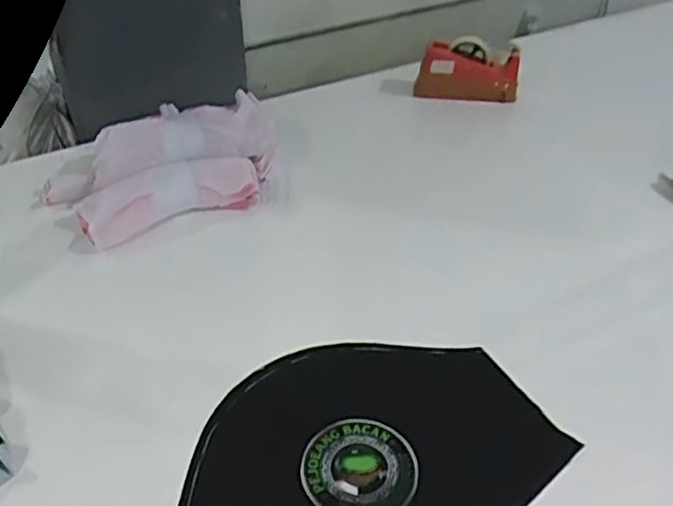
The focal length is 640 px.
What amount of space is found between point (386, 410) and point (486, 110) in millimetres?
795

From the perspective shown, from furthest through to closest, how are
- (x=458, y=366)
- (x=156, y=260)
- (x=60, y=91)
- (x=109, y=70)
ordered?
(x=60, y=91)
(x=109, y=70)
(x=156, y=260)
(x=458, y=366)

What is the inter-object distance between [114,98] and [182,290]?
1.441ft

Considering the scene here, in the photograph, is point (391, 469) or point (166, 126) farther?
point (166, 126)

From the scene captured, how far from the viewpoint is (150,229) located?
963 mm

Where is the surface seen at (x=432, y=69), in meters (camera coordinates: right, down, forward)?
(0.201, -0.385, 1.352)

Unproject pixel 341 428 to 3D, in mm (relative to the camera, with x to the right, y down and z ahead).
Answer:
(5, 188, 689)

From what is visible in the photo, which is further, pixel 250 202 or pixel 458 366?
pixel 250 202

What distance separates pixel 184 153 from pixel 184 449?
19.67 inches

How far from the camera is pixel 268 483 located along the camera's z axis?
644 mm

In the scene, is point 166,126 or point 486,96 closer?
point 166,126

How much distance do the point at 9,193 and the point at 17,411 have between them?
1.603 ft

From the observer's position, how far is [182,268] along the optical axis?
100.2 centimetres

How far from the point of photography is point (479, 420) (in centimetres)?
72.2

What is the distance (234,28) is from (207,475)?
0.854 m

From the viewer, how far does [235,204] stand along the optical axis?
1.014 m

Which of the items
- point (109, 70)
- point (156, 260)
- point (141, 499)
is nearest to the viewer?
point (141, 499)

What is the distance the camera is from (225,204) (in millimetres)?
1008

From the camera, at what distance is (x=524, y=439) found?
707 millimetres

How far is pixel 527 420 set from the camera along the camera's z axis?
2.346ft

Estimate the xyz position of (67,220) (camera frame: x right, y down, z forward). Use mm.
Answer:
(-415, -50, 993)

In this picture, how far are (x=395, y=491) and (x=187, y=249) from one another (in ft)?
1.718

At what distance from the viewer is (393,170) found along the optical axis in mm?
1447
